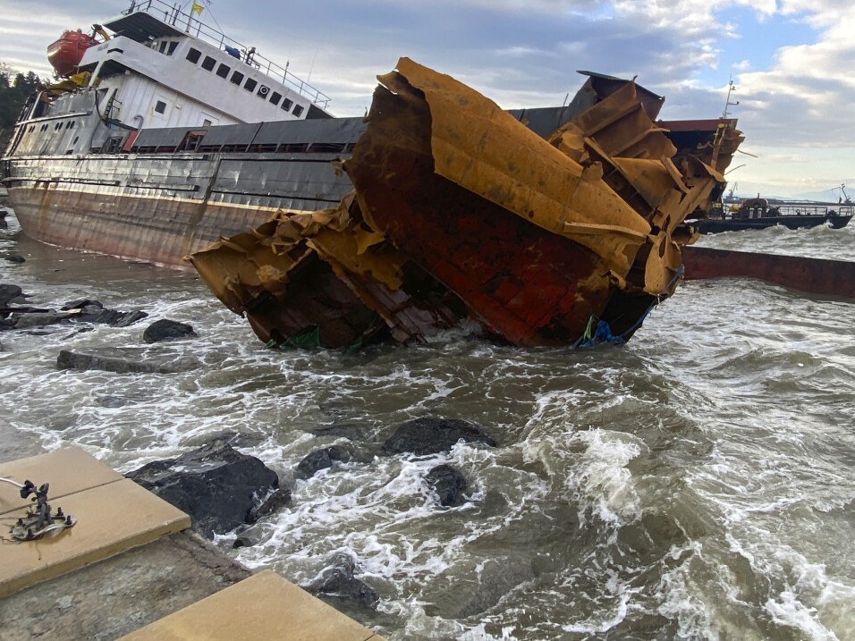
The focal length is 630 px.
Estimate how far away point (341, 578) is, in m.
3.246
